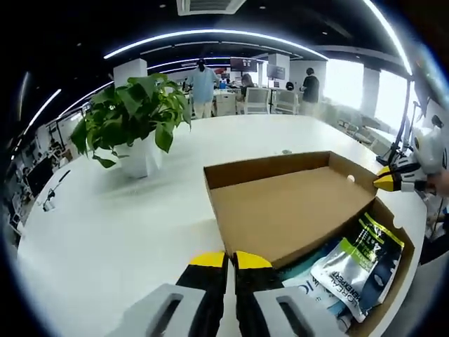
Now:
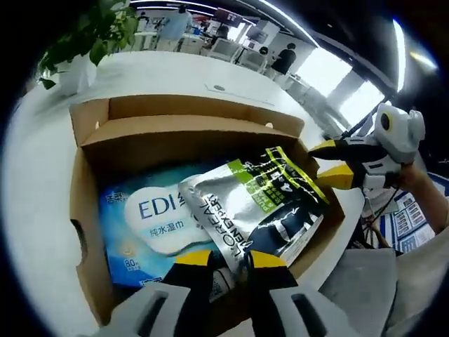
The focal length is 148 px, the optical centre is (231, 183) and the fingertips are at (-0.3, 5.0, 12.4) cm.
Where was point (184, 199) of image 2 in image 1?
[318, 281]
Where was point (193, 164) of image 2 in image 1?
[317, 252]
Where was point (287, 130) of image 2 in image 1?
[367, 185]
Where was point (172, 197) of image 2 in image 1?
[309, 282]
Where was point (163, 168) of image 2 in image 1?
[297, 261]
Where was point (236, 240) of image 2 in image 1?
[354, 296]
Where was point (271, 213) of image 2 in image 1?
[371, 271]
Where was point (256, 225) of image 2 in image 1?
[364, 282]
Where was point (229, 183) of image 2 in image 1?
[342, 258]
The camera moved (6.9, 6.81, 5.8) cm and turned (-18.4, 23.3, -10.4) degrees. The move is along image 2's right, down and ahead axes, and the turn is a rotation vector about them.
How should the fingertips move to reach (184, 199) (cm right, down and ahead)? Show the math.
In image 1: (318, 281)
Lens distortion: too large to triangulate
Depth ≈ 14.0 cm
Right of the camera ≈ -4.6 cm
Down from the camera ≈ 1.6 cm
From the fingertips = (right, down, depth) − fingertips = (-4.6, 1.6, 14.0) − (-0.3, 5.0, 12.4) = (-4.3, -3.4, 1.6) cm
Is that point where the fingertips would close? no
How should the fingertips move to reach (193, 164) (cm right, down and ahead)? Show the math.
In image 1: (317, 252)
Lens distortion: too large to triangulate
Depth ≈ 16.3 cm
Right of the camera = (x − centre x) × depth / focal length = (193 − 231) × 16.3 / 148 = -4.2 cm
Down from the camera = (y − centre y) × depth / focal length = (164 − 183) × 16.3 / 148 = -2.1 cm
From the fingertips = (right, down, depth) − fingertips = (-4.2, -2.1, 16.3) − (-0.3, 5.0, 12.4) = (-3.9, -7.1, 3.9) cm
Is that point where the fingertips would close? no
